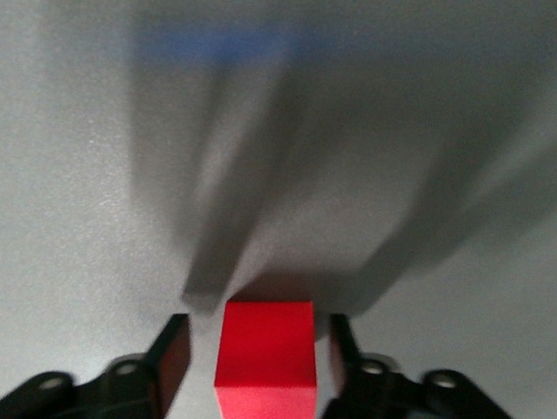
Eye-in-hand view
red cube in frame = YES.
